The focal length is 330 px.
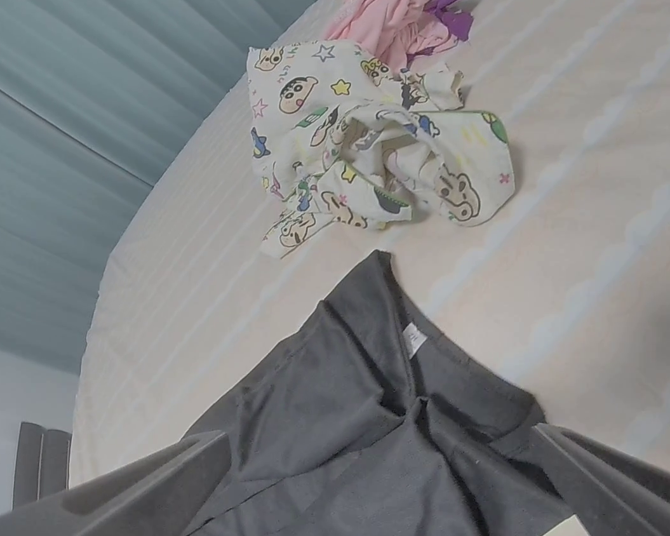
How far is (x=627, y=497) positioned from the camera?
4.1 cm

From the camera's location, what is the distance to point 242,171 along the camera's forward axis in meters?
0.607

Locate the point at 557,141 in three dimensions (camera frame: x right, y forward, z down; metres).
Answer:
(0.170, 0.211, -0.100)

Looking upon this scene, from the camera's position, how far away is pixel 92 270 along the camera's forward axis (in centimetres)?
169.2

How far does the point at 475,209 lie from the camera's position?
0.225 m

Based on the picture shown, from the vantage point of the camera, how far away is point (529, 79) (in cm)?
25.3

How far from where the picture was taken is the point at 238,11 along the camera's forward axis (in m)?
1.205

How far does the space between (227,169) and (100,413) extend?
0.631m

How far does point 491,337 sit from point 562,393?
5.6 cm

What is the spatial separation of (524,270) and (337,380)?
158 mm

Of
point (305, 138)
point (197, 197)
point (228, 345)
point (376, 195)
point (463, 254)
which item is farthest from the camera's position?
point (197, 197)

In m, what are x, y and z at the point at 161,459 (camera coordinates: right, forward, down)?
(-0.043, 0.069, 0.046)

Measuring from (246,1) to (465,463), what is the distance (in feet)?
5.571

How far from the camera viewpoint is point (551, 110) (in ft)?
0.737

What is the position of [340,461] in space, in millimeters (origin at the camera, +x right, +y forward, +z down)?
(2, 213, 136)

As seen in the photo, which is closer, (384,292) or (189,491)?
(189,491)

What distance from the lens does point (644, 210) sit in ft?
0.489

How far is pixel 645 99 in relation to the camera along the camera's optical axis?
6.58 inches

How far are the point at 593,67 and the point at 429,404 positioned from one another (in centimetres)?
31.1

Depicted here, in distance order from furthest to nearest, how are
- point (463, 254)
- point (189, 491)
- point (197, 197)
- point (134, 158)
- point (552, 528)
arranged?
point (134, 158)
point (197, 197)
point (463, 254)
point (552, 528)
point (189, 491)

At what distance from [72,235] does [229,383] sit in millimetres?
1784

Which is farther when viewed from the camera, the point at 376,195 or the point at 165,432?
the point at 165,432

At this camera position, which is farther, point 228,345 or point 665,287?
point 228,345
